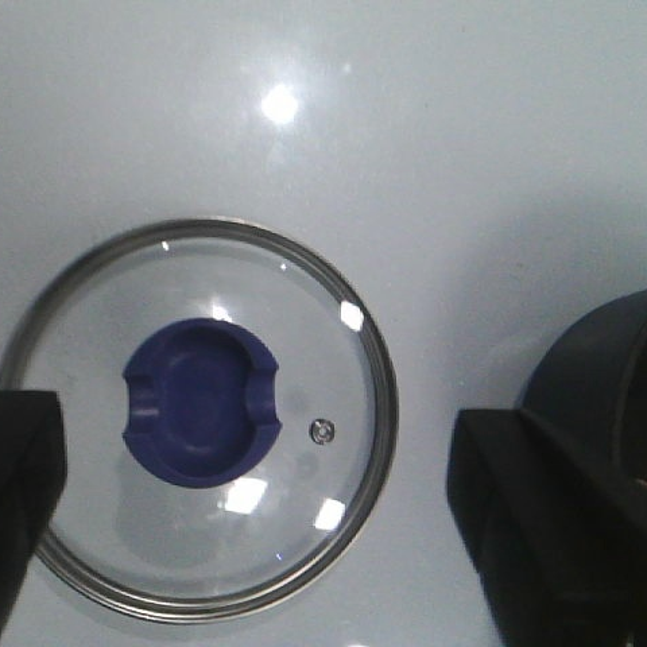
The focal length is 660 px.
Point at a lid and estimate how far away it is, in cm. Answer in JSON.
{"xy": [214, 363], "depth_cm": 25.2}
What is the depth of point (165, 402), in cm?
24.6
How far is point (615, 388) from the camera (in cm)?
22.9
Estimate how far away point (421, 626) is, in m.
0.288
